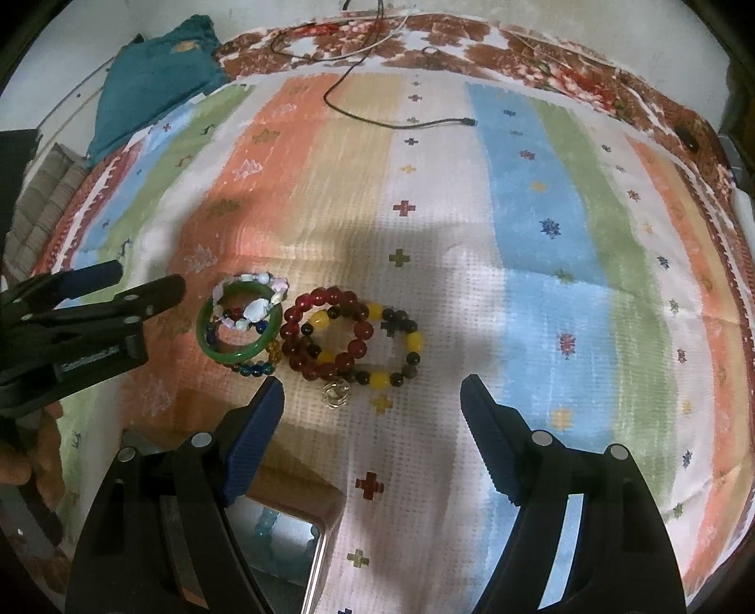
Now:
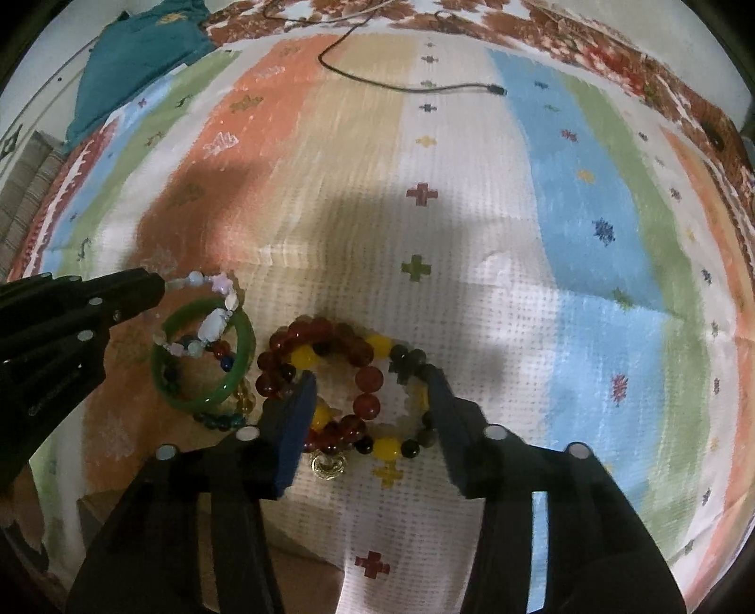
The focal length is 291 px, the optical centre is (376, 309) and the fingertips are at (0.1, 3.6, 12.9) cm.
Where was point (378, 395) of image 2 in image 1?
[367, 341]
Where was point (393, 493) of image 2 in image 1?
[385, 418]
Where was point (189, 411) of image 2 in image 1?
[227, 364]
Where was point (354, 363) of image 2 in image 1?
[354, 318]
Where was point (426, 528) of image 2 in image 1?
[412, 449]
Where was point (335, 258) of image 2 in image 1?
[341, 253]
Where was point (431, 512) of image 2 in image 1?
[415, 435]
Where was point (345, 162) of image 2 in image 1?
[347, 186]
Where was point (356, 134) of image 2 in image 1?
[356, 164]
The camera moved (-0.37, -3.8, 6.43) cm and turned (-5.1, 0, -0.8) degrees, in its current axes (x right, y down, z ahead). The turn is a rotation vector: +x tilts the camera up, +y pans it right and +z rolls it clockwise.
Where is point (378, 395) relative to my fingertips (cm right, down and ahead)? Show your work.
Same point in image 1: (367, 341)
Lens distortion: small
Corrected for the turn = (367, 341) rotated by (5.1, 0, 0.8) degrees = (367, 315)
Parallax in y = 315 - 395 = -80 px
Pixels from centre = 315 - 309 = 6 px
Depth = (focal length · move down - pixels from centre · move ahead) / parallax = (291 · (-3.8) - 6 · 6.43) / (-80) = (-1105.8 - 38.58) / (-80) = -1144.38 / (-80) = 14.3 cm
Right of the camera = (x - centre x) · depth / focal length = (378 - 376) · 14.3 / 291 = 0.1 cm
Down from the camera = (y - centre y) · depth / focal length = (395 - 309) · 14.3 / 291 = 4.2 cm
Offset = (right, down, depth) - fingertips = (0.1, 4.2, 14.3) - (0.1, 3.6, 12.9) = (0.0, 0.6, 1.4) cm
If I closed now, would that point be between the fingertips? maybe
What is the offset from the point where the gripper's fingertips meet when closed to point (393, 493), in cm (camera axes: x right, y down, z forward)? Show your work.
Same point in image 1: (385, 418)
Lens distortion: too large to triangulate
Depth by eye ≈ 12.8 cm
Right of the camera ≈ 0.9 cm
Down from the camera ≈ 9.5 cm
Offset = (right, down, depth) - fingertips = (0.9, 9.5, 12.8) - (0.1, 3.6, 12.9) = (0.8, 5.9, -0.1) cm
If I closed now, would that point be between the fingertips? no
